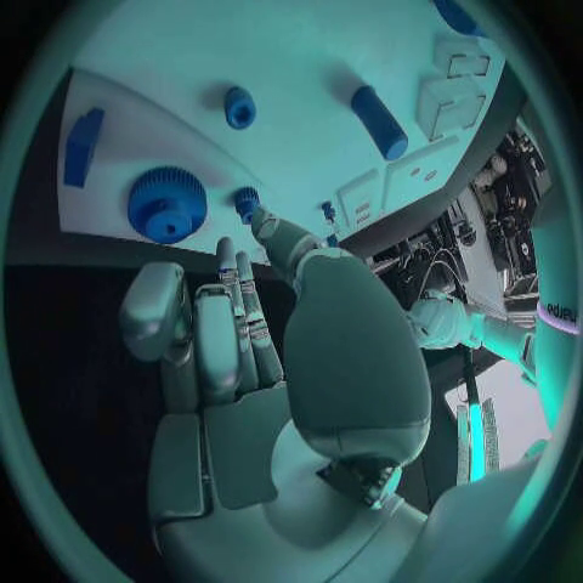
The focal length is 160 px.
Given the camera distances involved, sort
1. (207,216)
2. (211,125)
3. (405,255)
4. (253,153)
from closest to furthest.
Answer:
(211,125), (253,153), (207,216), (405,255)

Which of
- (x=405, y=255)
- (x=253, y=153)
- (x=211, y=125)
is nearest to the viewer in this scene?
(x=211, y=125)

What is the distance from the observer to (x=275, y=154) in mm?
105

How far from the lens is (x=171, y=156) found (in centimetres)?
7.5

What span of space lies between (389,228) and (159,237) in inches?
19.05

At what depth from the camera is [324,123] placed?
0.288 feet

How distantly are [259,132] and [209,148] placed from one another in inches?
1.30

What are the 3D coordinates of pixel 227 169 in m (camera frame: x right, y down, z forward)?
(-0.044, -0.073, 0.104)

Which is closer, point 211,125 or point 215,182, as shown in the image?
point 211,125

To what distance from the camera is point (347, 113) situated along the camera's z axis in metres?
0.082

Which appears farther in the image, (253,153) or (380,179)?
(380,179)

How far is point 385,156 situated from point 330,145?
57 mm

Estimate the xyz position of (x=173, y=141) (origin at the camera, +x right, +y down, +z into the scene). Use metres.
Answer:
(-0.068, -0.071, 0.067)

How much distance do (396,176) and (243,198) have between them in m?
0.195

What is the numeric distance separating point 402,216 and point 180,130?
446mm

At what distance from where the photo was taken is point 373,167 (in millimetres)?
146

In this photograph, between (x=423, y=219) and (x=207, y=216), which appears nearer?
(x=207, y=216)

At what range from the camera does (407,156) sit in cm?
14.0

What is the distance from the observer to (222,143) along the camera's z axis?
0.272 ft

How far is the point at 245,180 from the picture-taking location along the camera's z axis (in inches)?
4.77

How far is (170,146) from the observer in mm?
69

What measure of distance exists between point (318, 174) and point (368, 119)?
0.075 meters

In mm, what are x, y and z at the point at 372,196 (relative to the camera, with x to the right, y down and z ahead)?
(120, -107, 198)
